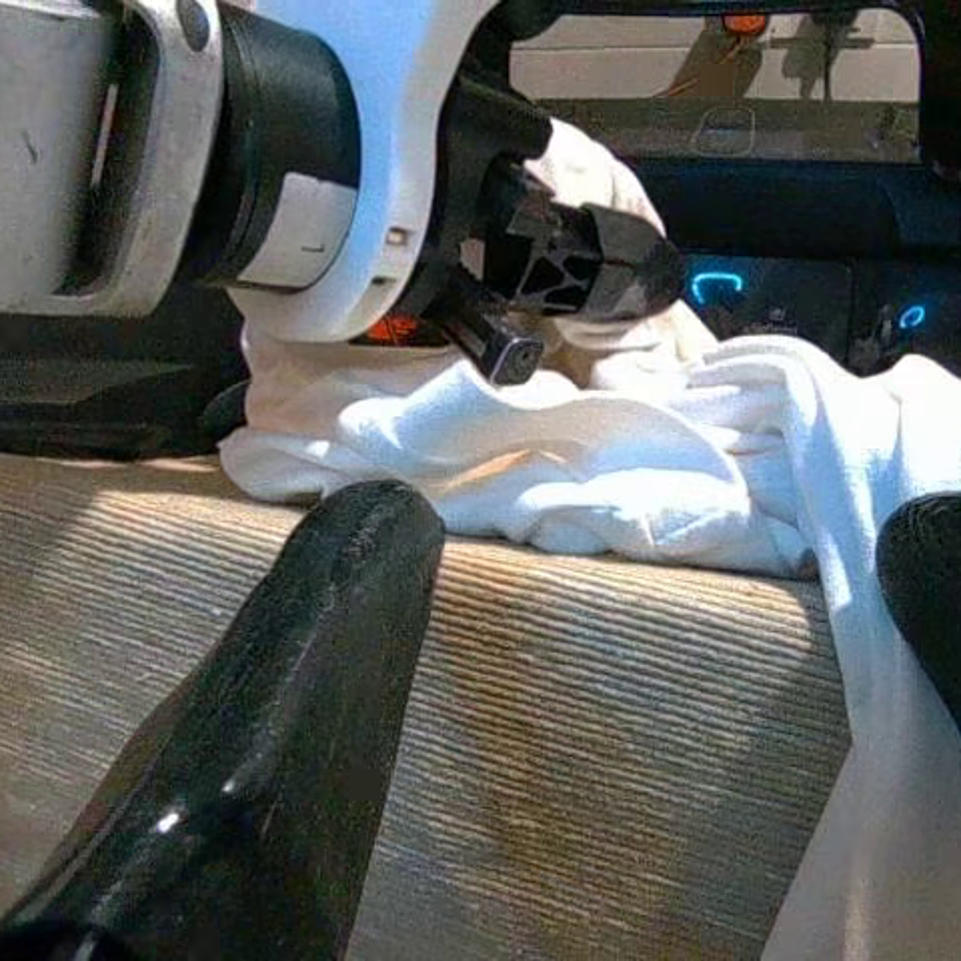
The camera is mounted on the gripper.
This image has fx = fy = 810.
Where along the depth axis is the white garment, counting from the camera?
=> 5 inches
